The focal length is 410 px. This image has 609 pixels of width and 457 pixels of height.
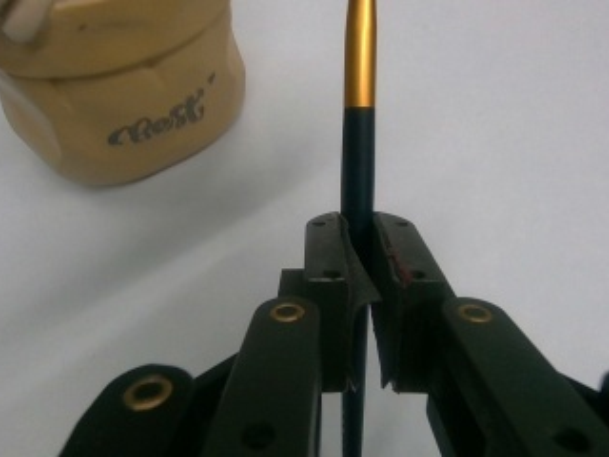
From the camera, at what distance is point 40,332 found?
0.452 ft

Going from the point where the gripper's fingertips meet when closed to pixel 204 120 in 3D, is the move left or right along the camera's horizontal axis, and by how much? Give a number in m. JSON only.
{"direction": "left", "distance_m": 0.049}

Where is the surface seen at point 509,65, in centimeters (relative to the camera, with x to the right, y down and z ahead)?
(9.9, -7.9, 19.6)

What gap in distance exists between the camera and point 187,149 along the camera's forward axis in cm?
15.4

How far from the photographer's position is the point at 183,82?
0.12 meters

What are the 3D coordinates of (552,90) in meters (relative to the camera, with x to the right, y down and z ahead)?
(0.119, -0.066, 0.193)

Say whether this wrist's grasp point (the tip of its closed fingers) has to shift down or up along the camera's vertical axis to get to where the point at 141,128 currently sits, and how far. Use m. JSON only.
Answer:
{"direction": "up", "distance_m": 0.038}

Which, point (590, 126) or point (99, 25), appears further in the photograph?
point (590, 126)

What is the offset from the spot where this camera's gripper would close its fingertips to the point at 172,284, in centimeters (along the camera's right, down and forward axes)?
(-6.0, 1.3, 3.5)

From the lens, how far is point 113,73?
109 mm

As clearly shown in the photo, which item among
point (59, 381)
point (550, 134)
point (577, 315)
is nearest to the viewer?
point (59, 381)

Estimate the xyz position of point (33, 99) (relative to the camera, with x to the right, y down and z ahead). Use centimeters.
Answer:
(-7.3, -3.5, 11.2)

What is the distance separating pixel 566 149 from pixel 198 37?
0.16m

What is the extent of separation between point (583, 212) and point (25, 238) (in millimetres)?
219

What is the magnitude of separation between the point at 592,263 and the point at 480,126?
74 mm

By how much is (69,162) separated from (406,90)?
13.9cm

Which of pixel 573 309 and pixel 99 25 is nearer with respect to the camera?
pixel 99 25

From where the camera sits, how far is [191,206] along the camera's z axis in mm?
158

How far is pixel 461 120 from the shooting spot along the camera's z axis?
18.2 centimetres

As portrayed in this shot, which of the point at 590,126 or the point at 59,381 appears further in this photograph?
the point at 590,126

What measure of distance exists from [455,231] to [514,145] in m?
0.05

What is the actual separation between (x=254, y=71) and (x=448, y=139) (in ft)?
0.30

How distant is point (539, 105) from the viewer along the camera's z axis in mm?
189

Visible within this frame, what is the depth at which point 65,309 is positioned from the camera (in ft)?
0.46

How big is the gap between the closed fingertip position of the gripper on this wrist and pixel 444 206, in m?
0.07

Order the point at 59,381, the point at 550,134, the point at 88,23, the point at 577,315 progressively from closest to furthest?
the point at 88,23 < the point at 59,381 < the point at 577,315 < the point at 550,134

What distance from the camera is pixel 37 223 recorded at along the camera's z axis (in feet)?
0.49
